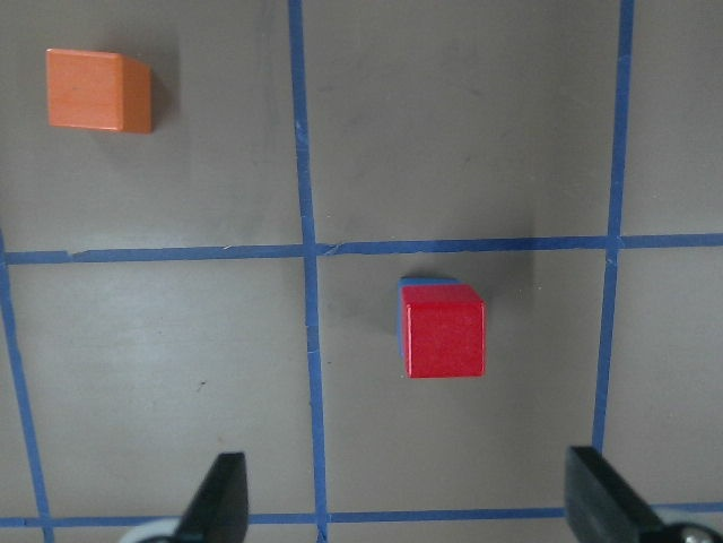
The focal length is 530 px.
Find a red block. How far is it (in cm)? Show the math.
Location: (443, 316)
Endpoints: (442, 285), (442, 377)
Apparent size = 377 - 285 = 92 px
Physical size: about 6.2 cm
Distance from the camera = focal length * physical size / apparent size = 530 * 6.2 / 92 = 35.7 cm
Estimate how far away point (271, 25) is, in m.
0.375
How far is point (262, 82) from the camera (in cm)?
38.3
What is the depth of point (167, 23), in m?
0.375
